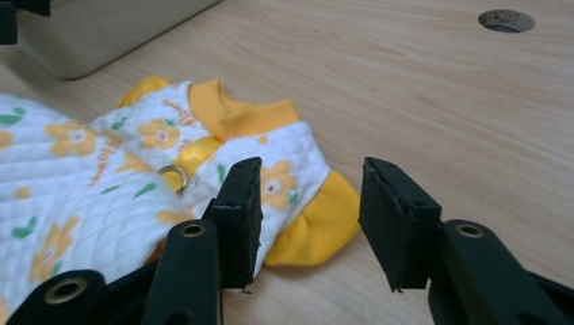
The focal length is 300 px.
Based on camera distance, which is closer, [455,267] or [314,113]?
[455,267]

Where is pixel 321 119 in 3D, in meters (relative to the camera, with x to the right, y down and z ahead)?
(0.028, -0.034, 0.236)

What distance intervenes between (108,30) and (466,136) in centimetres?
35.5

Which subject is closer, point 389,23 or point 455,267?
point 455,267

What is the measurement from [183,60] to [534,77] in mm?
327

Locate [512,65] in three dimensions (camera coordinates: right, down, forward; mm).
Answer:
(195, -83, 252)

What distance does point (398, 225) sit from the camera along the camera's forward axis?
0.233 ft

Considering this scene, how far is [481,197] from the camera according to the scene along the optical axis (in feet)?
0.583

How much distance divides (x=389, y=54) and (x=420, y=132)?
10.4 cm

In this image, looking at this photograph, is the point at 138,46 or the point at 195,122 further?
the point at 138,46

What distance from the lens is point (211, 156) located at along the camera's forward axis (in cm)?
19.3

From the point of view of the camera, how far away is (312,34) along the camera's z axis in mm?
322

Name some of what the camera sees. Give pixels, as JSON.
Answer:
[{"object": "small metal ring", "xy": [173, 178]}, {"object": "dress", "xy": [102, 183]}]

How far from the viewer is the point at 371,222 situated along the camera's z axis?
86 mm

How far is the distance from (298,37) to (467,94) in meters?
0.178

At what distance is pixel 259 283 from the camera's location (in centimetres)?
16.0

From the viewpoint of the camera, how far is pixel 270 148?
0.592 ft

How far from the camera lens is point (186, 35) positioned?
1.160 ft
